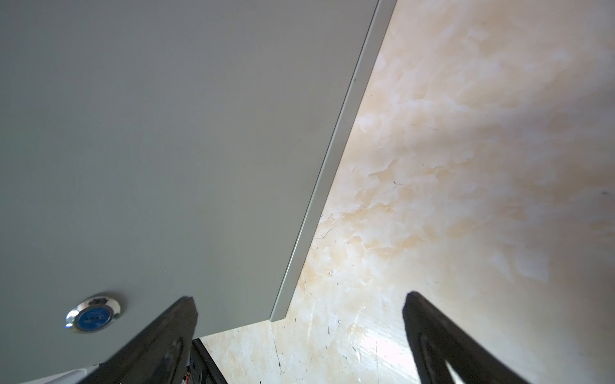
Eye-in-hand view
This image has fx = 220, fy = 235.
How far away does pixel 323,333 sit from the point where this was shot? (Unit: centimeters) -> 21.0 centimeters
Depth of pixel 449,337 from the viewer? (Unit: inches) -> 2.7 inches
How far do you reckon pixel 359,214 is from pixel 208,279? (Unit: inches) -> 5.7 inches
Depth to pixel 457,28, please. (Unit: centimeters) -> 16.1 centimeters
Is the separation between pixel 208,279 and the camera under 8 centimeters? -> no
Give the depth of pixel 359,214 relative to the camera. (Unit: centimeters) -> 20.1 centimeters
